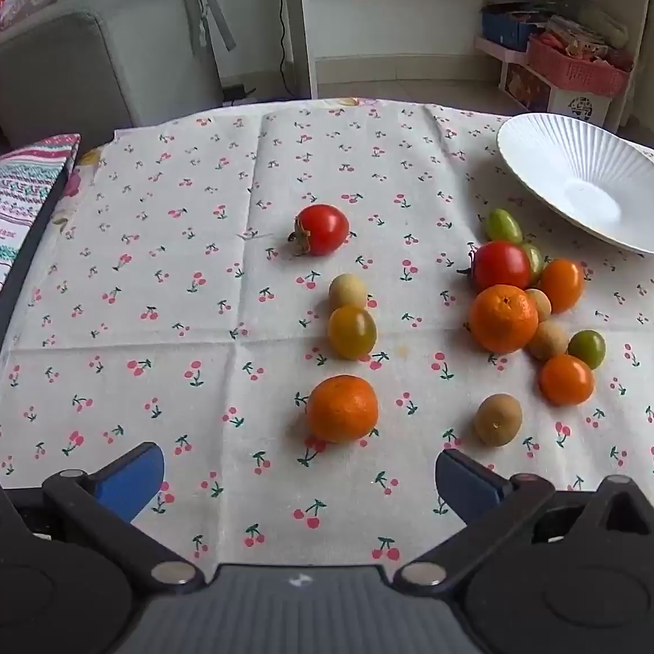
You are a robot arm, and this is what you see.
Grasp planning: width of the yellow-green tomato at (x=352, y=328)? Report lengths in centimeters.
2.8 centimeters
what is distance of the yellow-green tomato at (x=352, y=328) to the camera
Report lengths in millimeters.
242 millimeters
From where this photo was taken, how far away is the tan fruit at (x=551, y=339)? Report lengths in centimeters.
23.2 centimeters
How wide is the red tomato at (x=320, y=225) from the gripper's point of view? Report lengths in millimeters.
38 millimeters
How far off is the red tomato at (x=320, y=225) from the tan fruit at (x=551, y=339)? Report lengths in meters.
0.172 meters
